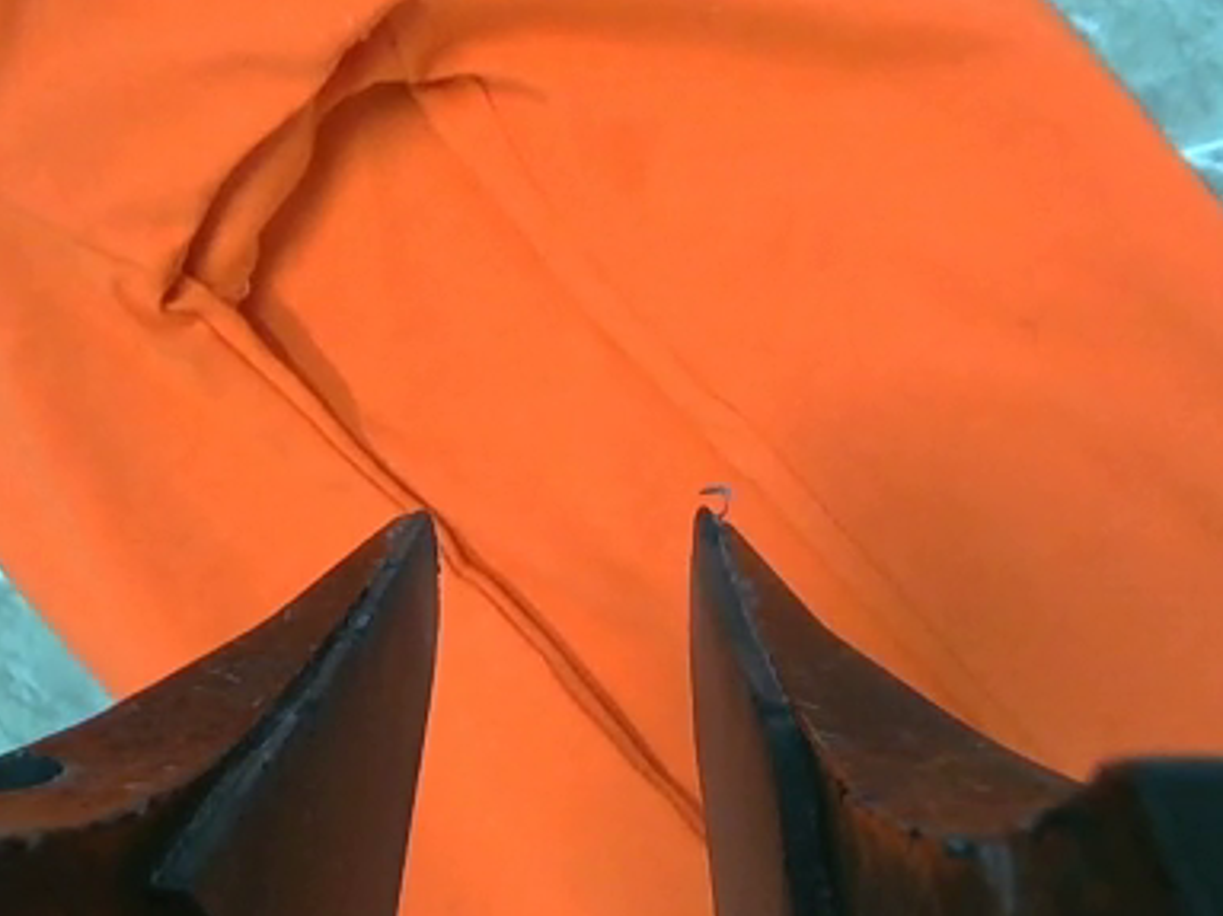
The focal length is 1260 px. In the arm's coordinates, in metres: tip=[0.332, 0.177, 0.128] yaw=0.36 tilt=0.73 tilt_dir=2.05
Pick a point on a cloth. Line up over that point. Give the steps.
Cloth: pixel (298, 87)
Where the gripper would land: (639, 399)
Gap right in the picture: about -0.063 m
Gap up in the picture: about 0.061 m
Picture right, in the arm's axes = (cos(yaw), sin(yaw)) = (cos(0.36), sin(0.36)) = (0.936, 0.352)
Picture up, in the arm's axes = (-sin(yaw), cos(yaw)) = (-0.352, 0.936)
Move = gap right * picture right + gap up * picture up = -0.063 * (0.936, 0.352) + 0.061 * (-0.352, 0.936) = (-0.080, 0.035) m
Target = tip + move = (0.332, 0.177) + (-0.080, 0.035) = (0.252, 0.212) m
Length of the move = sqrt((-0.080)^2 + 0.035^2) = 0.087 m
Lined up already (within 0.02 m)? 0.087 >= 0.02, so no
